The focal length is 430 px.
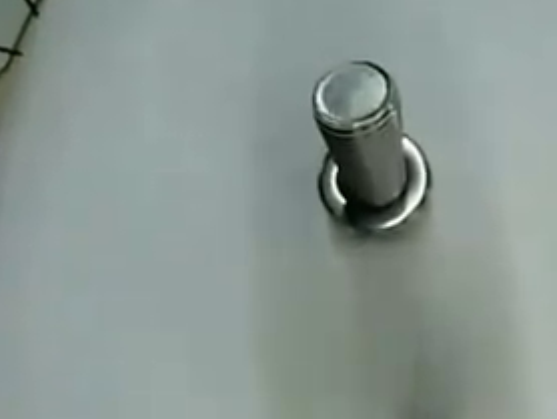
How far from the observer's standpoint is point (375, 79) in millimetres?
89

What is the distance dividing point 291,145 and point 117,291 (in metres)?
0.10

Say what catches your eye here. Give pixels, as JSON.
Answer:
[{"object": "ring", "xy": [373, 199]}]

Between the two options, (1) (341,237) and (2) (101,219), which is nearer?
(1) (341,237)

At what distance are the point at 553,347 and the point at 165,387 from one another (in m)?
0.15

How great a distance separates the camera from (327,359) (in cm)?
13.8

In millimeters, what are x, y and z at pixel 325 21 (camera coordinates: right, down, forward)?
(16, -88, 186)

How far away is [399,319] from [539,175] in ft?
0.24

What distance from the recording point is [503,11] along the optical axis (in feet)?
0.53

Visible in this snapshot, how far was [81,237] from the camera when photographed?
193 millimetres

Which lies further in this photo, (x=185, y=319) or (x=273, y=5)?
(x=273, y=5)

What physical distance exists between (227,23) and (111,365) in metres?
0.17

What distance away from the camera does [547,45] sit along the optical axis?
0.488 ft

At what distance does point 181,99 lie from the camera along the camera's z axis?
0.20m

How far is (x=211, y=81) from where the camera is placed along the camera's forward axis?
194 mm

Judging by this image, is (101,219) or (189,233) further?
(101,219)

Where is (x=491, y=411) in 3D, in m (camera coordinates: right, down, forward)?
(0.067, 0.066, 0.114)

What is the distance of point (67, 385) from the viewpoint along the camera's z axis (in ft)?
0.57
